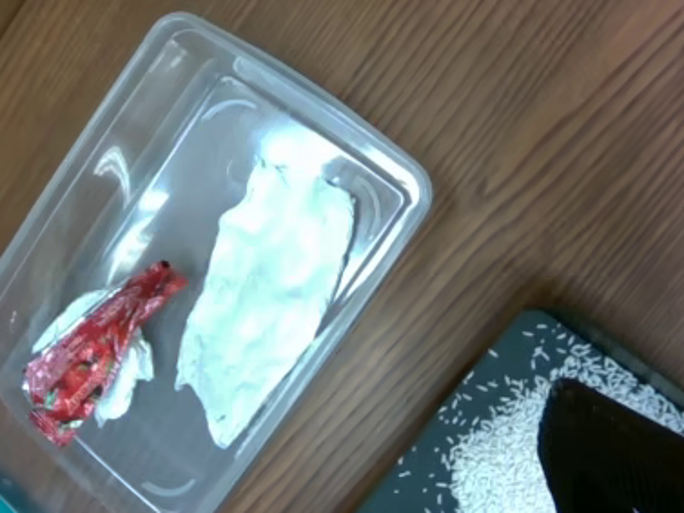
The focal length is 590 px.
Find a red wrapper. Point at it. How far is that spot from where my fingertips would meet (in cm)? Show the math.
Where the fingertips would meet: at (254, 409), depth ≈ 9.5 cm
Red wrapper: at (69, 376), depth ≈ 40.1 cm
Forward = object depth - fingertip depth = 40.1 - 9.5 = 30.6 cm
Right of the fingertips ≈ -12.7 cm
Down from the fingertips ≈ 9.0 cm
Distance = sqrt(forward^2 + right^2 + down^2) = sqrt(30.6^2 + (-12.7)^2 + 9.0^2) = 34.3 cm
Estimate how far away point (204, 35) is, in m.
0.33
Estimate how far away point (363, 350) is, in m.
0.40
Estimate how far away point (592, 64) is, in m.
0.37
